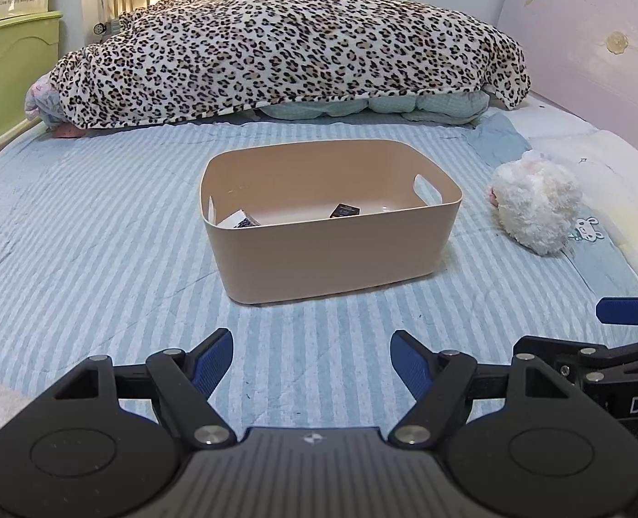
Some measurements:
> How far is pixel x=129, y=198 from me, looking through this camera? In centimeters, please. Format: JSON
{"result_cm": 53.0}
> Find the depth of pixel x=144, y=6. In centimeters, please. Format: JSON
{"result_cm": 142.6}
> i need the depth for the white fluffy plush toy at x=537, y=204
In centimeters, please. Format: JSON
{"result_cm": 43.8}
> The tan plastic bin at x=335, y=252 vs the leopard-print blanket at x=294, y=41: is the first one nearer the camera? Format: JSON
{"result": true}
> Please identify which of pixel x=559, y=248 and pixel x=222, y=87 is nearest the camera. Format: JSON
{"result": "pixel x=559, y=248"}
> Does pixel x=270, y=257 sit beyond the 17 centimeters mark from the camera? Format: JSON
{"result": true}
